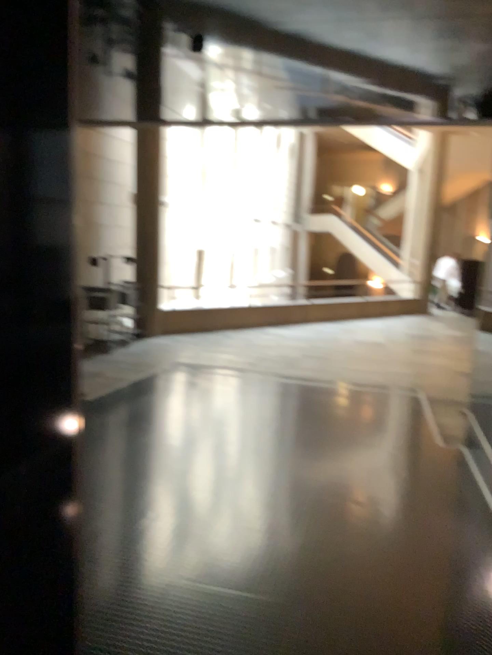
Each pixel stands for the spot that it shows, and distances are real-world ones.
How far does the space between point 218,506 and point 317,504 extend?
2.15 feet

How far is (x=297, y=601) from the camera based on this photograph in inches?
99.3

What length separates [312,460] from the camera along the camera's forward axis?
4352 millimetres

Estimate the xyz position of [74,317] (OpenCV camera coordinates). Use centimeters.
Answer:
(-35, -2, 112)

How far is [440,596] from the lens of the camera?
104 inches

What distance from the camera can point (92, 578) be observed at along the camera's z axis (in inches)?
100

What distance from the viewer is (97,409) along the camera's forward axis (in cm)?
123

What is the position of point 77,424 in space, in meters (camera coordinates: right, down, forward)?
(-0.36, 0.21, 1.17)

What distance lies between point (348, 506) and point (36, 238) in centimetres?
307

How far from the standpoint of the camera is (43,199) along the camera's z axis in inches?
40.4

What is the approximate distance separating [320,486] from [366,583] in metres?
1.20

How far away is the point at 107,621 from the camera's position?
89.8 inches

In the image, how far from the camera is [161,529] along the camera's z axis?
3.10 metres

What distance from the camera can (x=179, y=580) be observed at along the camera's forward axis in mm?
2623

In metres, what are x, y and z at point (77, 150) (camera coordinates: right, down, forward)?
(-0.34, -0.35, 1.10)
